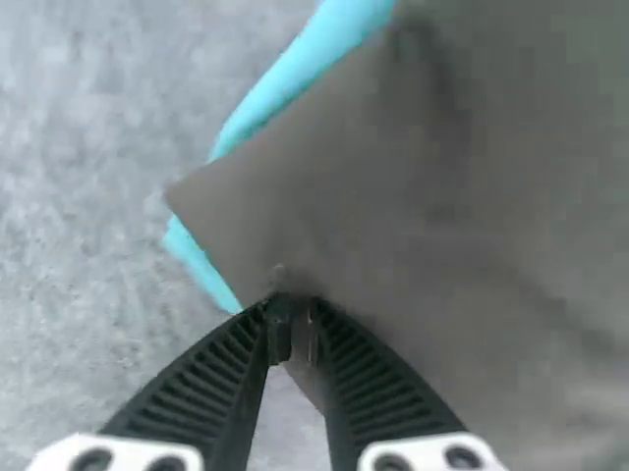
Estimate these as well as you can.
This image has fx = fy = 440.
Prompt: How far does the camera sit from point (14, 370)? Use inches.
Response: Around 7.1 inches.

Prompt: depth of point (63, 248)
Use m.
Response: Around 0.168 metres.

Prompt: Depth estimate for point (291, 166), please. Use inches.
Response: Around 5.4 inches.

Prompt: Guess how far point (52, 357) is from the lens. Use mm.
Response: Around 180 millimetres.

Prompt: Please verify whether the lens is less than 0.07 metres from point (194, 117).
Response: Nope.

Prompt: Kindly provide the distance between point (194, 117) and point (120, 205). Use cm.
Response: Around 4.3 centimetres.

